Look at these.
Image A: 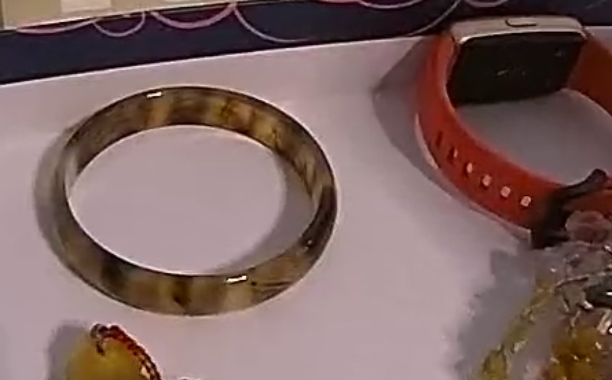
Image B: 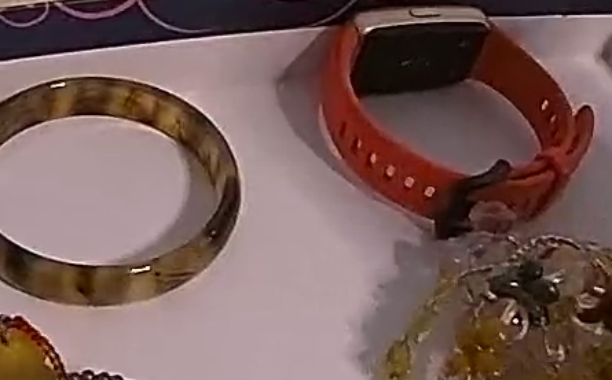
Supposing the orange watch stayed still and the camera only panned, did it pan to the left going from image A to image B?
no
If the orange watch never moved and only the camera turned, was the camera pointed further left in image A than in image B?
yes
